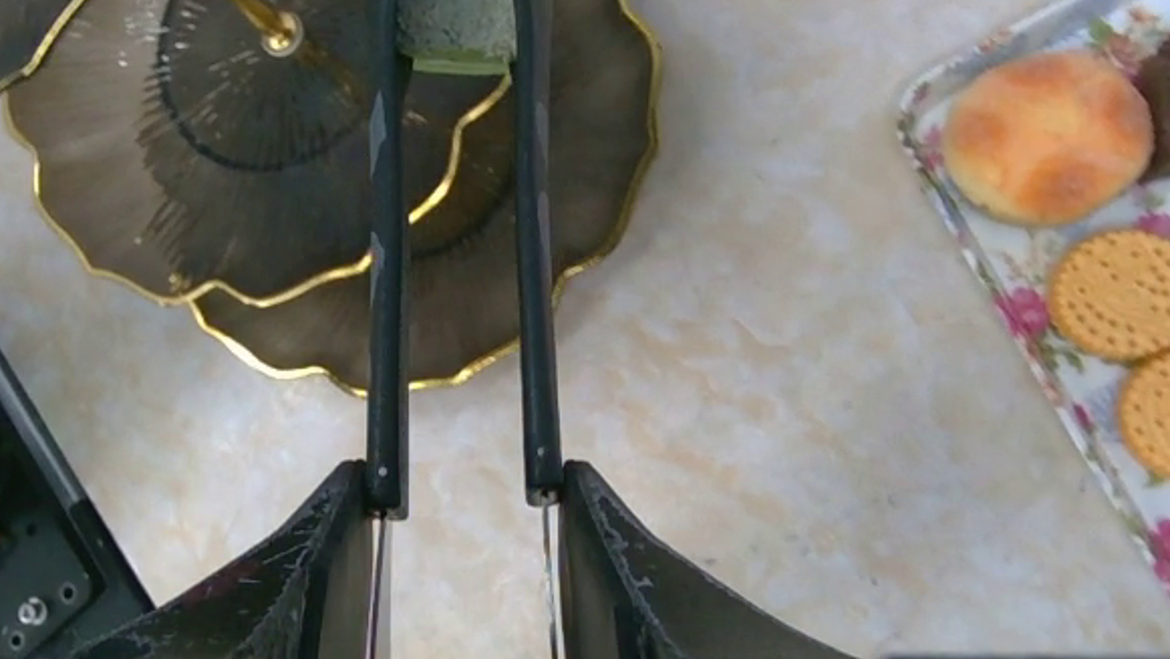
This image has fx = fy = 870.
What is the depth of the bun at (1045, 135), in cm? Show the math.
Real size: about 6.3 cm
Edge pixels: (995, 68), (1099, 207)
Size in the image = sqrt((1099 - 995)^2 + (207 - 68)^2) = 174 px
Distance = focal length * real size / size in the image = 870 * 6.3 / 174 = 31.5 cm
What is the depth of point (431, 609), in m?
0.396
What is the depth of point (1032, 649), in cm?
32.8
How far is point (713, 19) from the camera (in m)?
0.387
